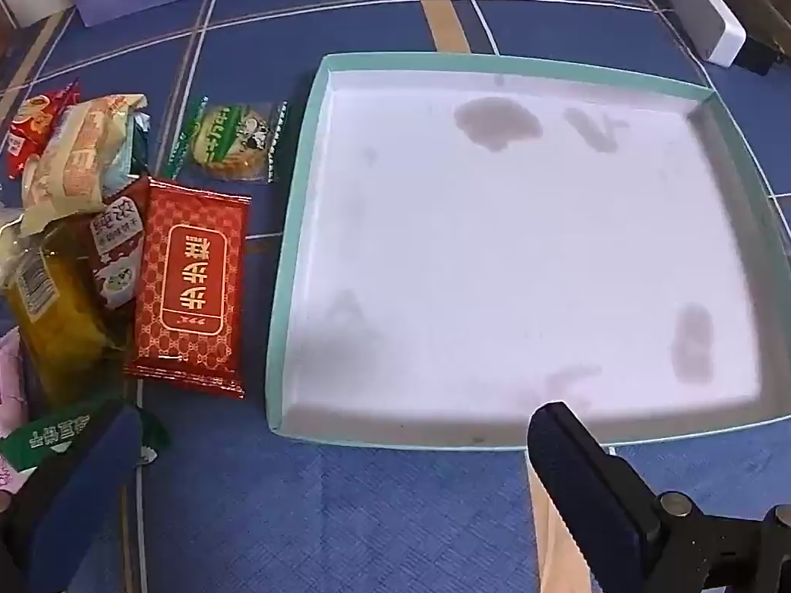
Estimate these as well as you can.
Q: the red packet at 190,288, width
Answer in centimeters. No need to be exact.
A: about 5 centimetres
